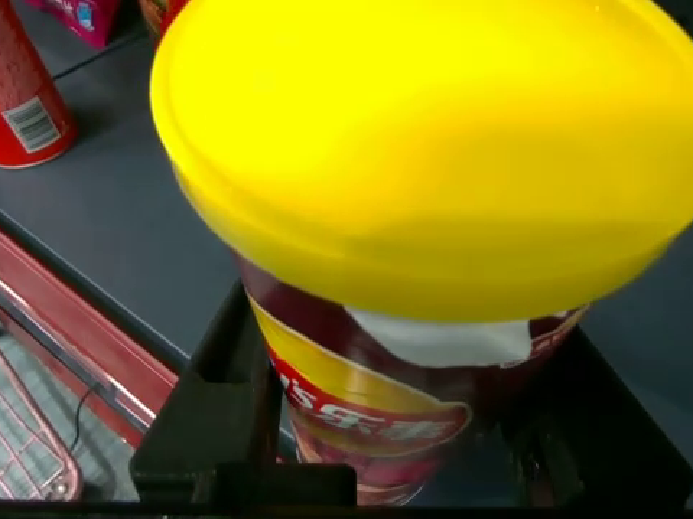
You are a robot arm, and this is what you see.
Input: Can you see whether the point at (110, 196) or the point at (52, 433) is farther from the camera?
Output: the point at (52, 433)
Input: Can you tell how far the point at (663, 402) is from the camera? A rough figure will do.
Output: 25 cm
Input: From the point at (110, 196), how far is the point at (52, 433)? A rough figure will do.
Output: 100 cm
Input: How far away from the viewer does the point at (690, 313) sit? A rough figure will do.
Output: 29 cm
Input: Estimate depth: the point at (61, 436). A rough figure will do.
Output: 111 cm
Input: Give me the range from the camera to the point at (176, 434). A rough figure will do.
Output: 7 cm
